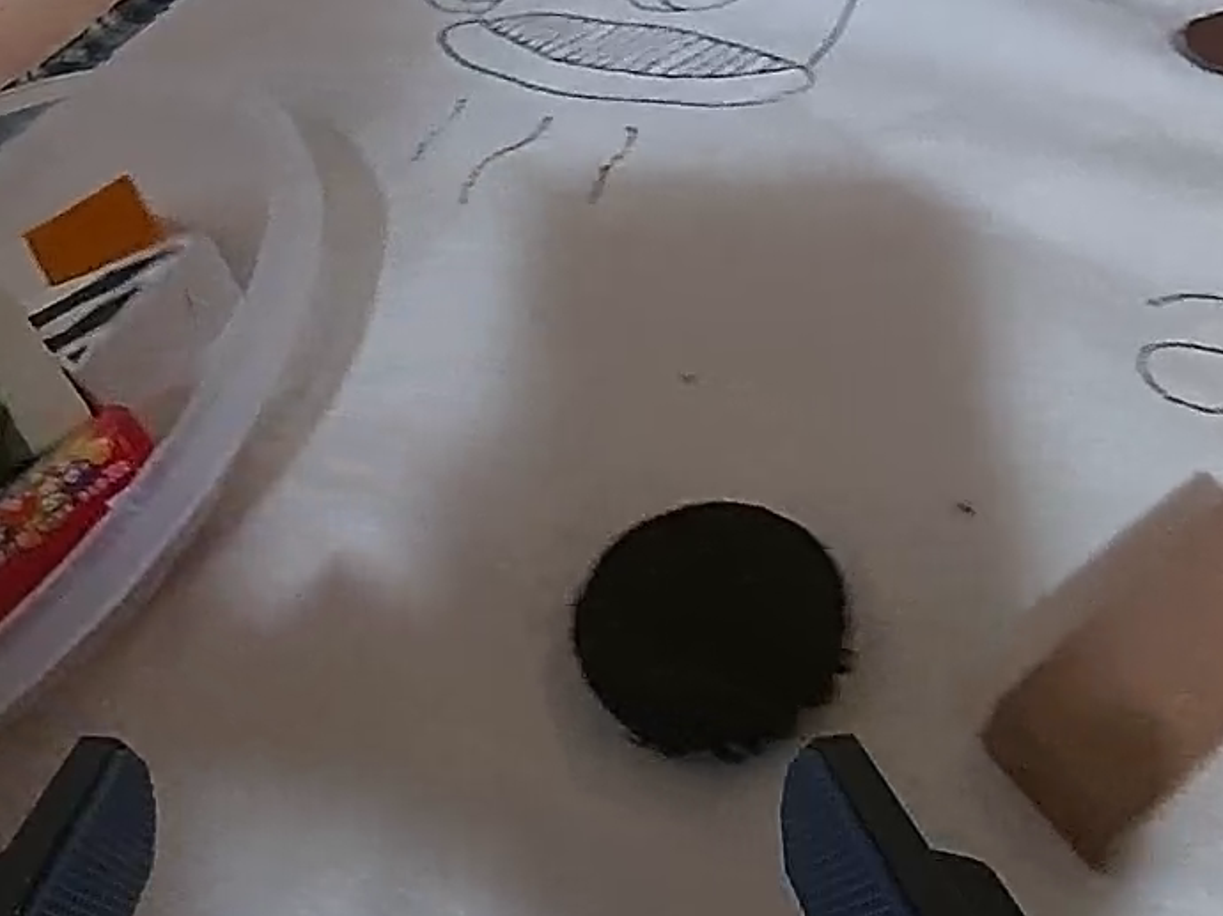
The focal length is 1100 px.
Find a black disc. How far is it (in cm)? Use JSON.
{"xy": [713, 631], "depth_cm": 15.5}
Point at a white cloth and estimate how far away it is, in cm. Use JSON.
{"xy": [823, 318], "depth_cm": 20.0}
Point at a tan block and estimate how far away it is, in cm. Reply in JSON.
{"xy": [1160, 663], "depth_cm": 12.9}
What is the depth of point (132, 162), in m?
0.30
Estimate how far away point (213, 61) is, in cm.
32.5
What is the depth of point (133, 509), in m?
0.17
